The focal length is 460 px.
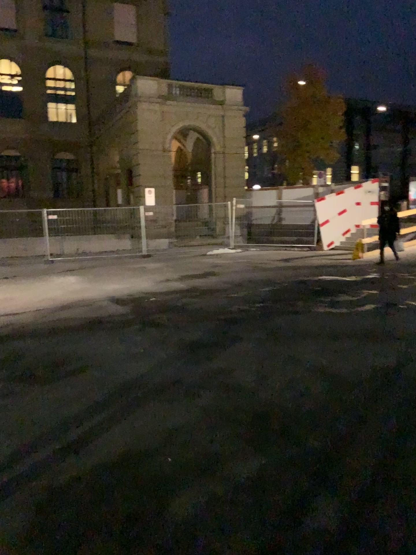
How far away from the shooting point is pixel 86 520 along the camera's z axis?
2303 mm

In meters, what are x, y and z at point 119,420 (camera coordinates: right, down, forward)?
(-0.65, 1.10, 3.40)

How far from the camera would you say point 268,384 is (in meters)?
3.97

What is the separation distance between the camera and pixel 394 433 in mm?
3008

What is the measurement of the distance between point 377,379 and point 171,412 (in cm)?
178

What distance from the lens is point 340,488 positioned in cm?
246

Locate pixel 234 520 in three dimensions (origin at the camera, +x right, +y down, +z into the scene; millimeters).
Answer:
(132, 1222, 2262)

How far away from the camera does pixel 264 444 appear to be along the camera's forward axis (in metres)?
2.96

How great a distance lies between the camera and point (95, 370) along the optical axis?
4.48 m

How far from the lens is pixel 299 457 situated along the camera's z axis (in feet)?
9.10

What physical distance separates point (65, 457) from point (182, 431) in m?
0.78

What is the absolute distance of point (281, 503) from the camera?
92.0 inches

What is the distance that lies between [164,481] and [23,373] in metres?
2.44

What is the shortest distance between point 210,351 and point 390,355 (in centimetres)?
181

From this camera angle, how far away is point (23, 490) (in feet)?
8.46

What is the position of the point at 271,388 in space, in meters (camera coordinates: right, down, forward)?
(0.54, 0.98, 3.88)
